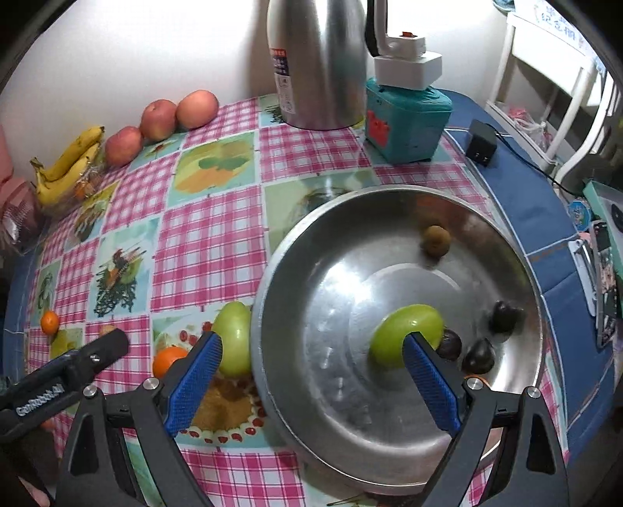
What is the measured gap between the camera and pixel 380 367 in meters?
0.159

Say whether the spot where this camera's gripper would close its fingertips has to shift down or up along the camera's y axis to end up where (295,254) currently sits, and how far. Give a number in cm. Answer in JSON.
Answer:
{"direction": "up", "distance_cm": 4.7}

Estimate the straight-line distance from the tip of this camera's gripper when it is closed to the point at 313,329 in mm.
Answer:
45

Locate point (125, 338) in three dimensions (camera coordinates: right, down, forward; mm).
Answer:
(-129, 49, 124)

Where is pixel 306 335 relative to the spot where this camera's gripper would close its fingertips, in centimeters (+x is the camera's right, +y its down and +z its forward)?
(-0.4, 1.3, 4.2)

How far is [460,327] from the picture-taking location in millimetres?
163

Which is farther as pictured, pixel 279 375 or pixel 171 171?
pixel 171 171

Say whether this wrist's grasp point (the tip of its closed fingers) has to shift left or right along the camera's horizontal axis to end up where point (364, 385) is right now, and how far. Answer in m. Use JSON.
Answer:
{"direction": "right", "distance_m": 0.037}

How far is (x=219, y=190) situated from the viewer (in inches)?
9.58

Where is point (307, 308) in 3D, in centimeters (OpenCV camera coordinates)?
(-0.3, 3.0, 17.9)

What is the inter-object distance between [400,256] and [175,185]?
0.898ft

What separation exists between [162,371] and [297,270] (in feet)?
0.412

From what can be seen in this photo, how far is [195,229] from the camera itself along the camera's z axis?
0.732 feet

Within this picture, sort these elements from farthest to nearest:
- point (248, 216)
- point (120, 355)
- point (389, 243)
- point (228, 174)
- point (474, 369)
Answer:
1. point (228, 174)
2. point (248, 216)
3. point (389, 243)
4. point (474, 369)
5. point (120, 355)

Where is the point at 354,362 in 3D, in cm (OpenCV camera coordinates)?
(3.1, 6.8, 16.2)

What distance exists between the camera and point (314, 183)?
0.235 meters

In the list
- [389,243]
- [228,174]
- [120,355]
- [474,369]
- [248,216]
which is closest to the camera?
[120,355]

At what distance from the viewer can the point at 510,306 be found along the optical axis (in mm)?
144

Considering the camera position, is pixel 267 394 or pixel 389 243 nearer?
pixel 267 394

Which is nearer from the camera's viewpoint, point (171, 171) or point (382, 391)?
point (382, 391)

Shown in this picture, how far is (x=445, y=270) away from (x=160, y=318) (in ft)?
0.852

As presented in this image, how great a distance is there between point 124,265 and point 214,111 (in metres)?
0.278

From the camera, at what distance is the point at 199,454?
5.25 inches

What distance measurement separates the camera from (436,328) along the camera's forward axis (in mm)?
131

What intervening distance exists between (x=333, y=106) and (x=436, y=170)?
150 mm

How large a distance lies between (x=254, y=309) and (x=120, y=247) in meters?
0.219

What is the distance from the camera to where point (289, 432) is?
116 millimetres
